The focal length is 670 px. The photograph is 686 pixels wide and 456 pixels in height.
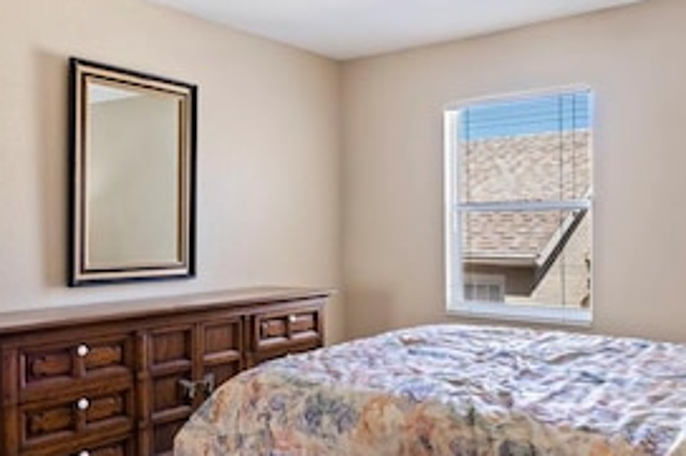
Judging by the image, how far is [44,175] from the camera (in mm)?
3345

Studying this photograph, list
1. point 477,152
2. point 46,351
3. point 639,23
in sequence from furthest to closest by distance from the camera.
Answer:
1. point 477,152
2. point 639,23
3. point 46,351

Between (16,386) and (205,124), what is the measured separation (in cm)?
208

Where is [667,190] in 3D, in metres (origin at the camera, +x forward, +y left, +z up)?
(4.00, -1.82, 0.21)

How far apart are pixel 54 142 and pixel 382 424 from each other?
2363mm

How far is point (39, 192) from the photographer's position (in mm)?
3321

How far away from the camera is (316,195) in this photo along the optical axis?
5131 mm

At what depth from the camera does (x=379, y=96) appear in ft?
17.0

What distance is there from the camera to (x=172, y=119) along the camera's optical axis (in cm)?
398

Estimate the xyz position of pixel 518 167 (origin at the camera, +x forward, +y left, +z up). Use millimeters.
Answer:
(4674, -1164, 408)

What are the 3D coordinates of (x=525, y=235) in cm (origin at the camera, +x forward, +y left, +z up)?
(465, -121, -5)

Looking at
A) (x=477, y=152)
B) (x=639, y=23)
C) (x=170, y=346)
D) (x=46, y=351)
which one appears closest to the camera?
(x=46, y=351)

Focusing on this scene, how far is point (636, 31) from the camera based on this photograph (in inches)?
161

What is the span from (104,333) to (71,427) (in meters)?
0.43

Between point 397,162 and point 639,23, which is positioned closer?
point 639,23

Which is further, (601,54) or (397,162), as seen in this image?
(397,162)

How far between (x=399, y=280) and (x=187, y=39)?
90.9 inches

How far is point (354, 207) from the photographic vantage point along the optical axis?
5317 millimetres

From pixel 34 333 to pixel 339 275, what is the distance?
2.92 metres

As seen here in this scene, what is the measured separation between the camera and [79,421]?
9.60 feet

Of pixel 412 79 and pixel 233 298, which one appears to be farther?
pixel 412 79

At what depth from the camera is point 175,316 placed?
3.34 metres

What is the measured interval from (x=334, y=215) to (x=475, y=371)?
3.00 meters
